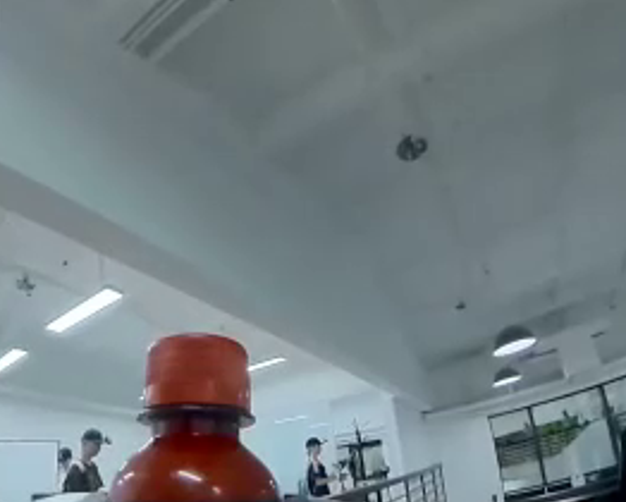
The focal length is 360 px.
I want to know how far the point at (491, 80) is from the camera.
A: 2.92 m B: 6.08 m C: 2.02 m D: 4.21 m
A
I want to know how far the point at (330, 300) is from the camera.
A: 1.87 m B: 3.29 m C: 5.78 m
B
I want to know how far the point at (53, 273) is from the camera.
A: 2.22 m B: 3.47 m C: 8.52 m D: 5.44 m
B
